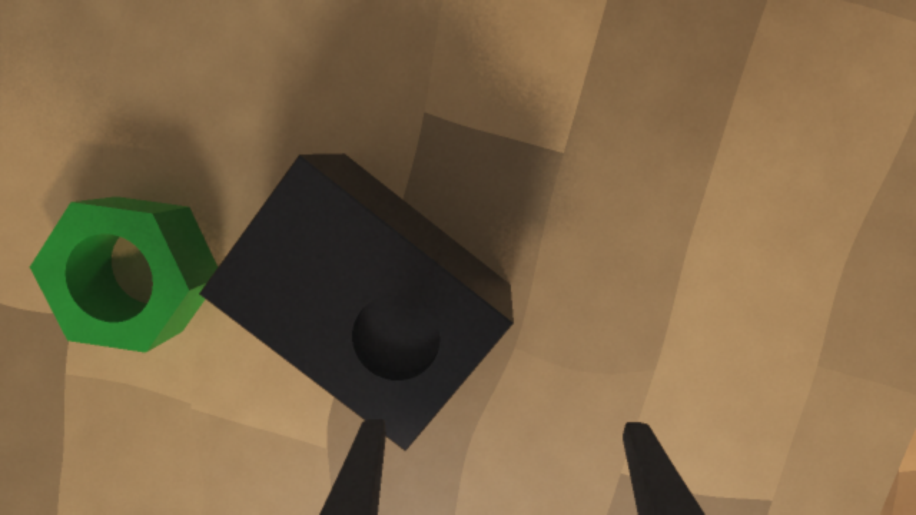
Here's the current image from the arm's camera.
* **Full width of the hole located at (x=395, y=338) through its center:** 20 millimetres
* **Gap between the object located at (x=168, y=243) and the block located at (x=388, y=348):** 13 millimetres
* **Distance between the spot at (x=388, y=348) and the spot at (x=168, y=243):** 67 millimetres
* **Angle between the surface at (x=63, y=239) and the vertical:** 90°
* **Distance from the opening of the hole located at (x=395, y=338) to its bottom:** 6 millimetres
